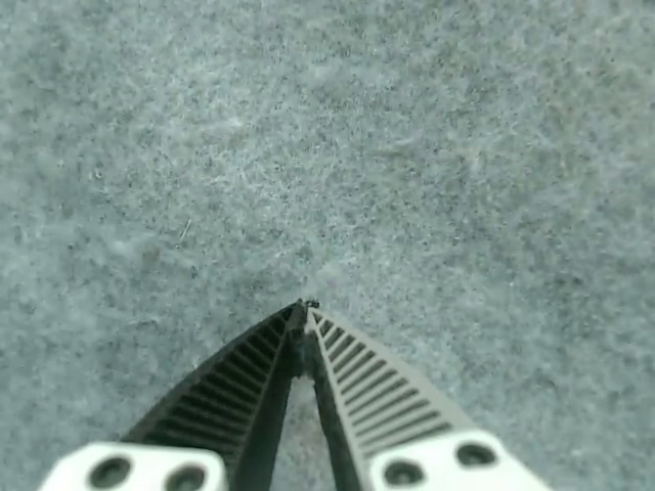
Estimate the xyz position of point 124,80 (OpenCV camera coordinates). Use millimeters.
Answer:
(-64, -52, 146)

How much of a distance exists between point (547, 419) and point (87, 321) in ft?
0.445

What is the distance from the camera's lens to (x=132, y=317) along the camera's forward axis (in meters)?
0.139

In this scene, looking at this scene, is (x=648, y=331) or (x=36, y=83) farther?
(x=36, y=83)

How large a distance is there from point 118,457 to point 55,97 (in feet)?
0.401

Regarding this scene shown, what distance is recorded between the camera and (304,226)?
137mm

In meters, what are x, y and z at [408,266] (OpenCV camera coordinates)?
(0.024, 0.006, 0.134)

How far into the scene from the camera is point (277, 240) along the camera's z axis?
0.452ft

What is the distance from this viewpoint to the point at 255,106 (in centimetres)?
14.2

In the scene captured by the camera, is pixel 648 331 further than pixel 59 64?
No

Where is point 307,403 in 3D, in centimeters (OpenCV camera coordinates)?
(-0.5, 4.5, 13.2)

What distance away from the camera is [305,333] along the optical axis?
119mm

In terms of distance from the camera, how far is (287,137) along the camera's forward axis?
0.140 metres

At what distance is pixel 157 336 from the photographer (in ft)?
0.453

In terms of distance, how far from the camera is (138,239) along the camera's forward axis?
141 millimetres

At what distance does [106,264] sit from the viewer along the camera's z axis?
0.463 ft

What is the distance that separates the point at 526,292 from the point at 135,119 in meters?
0.128

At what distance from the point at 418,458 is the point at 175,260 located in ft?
0.313

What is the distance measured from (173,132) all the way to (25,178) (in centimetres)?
5.0

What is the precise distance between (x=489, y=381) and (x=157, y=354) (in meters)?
0.096
